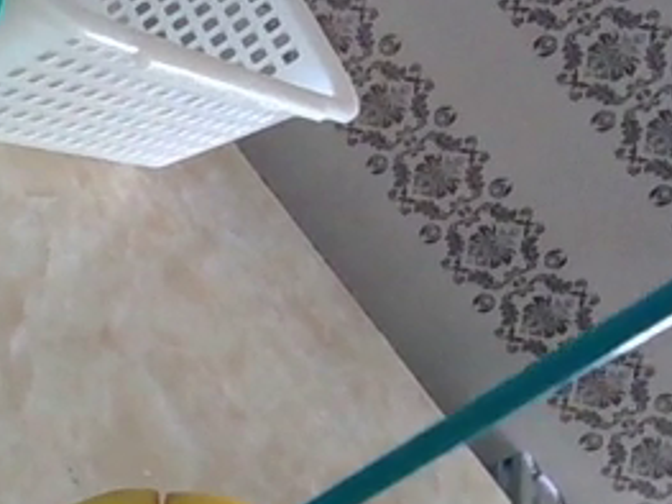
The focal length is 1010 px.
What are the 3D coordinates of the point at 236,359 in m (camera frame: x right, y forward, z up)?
(-0.048, 0.486, -0.051)

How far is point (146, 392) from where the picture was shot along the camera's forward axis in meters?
0.409

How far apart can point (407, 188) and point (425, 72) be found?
79 mm

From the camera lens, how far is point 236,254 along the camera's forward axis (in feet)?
1.803

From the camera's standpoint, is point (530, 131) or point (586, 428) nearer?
point (530, 131)

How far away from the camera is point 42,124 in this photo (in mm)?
395

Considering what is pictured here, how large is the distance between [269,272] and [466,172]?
0.185 meters

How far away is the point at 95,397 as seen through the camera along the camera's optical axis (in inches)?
14.92

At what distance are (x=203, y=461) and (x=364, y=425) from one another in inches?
6.25

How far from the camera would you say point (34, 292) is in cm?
38.2

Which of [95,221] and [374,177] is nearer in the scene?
[95,221]

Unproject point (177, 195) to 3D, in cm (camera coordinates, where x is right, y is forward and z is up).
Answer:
(-8.4, 52.8, 3.0)

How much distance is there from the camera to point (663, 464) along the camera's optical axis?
2.391 ft

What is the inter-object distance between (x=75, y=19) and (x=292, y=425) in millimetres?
257

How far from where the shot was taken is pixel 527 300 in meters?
0.712

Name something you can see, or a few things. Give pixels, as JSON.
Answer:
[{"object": "blue cable", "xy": [629, 323]}]

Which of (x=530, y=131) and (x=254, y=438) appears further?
(x=530, y=131)

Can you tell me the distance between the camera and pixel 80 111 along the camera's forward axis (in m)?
0.392
